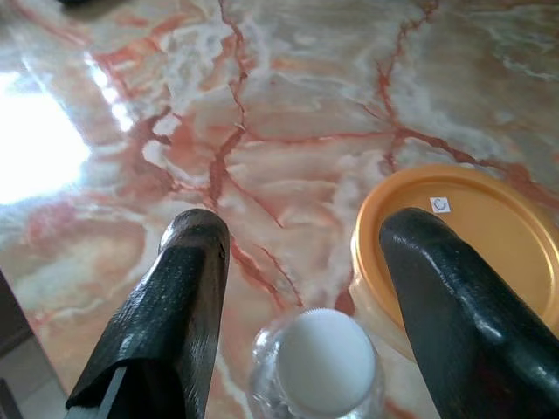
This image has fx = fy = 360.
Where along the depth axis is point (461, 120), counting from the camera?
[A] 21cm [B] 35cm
[B] 35cm
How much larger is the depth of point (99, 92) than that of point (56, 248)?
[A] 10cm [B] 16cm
[A] 10cm
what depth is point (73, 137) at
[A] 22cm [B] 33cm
[B] 33cm
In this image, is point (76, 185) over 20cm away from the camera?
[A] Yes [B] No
[A] Yes
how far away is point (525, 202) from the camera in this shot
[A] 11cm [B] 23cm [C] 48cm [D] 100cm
[B] 23cm
